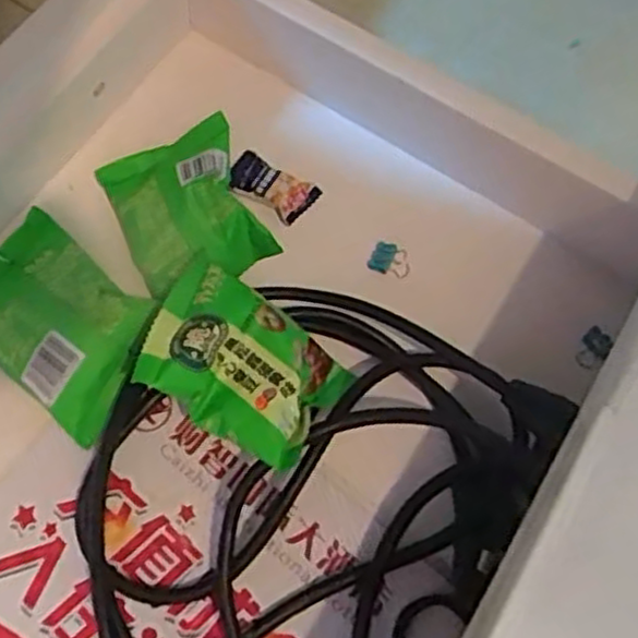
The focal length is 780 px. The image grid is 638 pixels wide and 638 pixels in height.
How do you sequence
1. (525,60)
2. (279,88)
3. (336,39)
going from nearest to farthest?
(336,39), (279,88), (525,60)

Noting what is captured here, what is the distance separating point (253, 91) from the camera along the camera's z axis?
0.445 metres

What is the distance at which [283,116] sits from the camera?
0.445m

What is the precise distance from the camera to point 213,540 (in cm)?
35.5

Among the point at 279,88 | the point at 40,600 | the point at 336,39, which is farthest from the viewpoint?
the point at 279,88

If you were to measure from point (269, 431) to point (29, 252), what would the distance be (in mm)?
148

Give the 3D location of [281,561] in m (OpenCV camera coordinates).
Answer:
(-0.018, 0.104, 0.358)

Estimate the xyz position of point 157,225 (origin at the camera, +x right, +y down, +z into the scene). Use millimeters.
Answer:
(-79, -46, 373)

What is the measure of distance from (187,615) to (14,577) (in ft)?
0.251

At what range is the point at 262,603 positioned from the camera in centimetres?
35.1

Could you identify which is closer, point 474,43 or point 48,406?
point 48,406

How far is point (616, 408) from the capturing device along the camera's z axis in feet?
0.934

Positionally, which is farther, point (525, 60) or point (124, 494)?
point (525, 60)

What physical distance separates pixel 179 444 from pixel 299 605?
85mm

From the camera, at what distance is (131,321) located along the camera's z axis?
1.180ft

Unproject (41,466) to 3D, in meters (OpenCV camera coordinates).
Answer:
(-0.128, 0.068, 0.356)

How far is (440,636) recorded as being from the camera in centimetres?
35.2

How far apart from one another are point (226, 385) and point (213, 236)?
2.89 inches

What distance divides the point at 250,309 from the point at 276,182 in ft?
0.285

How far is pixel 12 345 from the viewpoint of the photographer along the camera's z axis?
1.156ft

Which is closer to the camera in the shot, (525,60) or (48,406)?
(48,406)

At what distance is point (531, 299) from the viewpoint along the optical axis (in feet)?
1.562

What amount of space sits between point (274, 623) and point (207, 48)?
305mm
